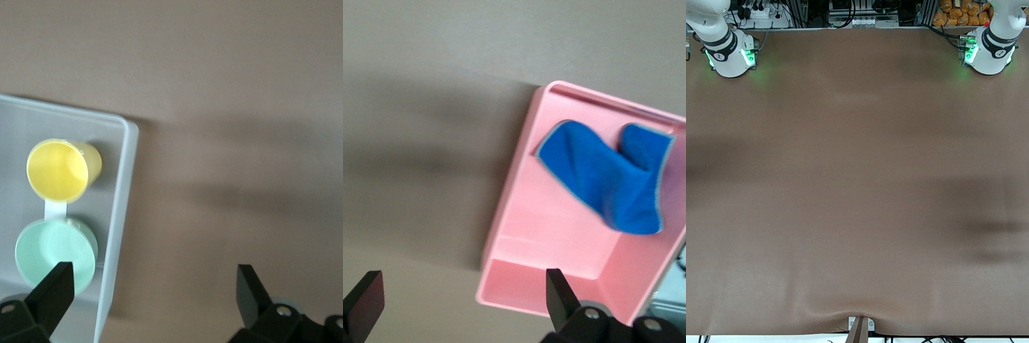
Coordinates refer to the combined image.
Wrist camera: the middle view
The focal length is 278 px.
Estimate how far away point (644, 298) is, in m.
0.407
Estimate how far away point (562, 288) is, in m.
0.123
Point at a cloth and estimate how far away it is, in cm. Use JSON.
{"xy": [604, 175], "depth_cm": 41.5}
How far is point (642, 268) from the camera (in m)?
0.420
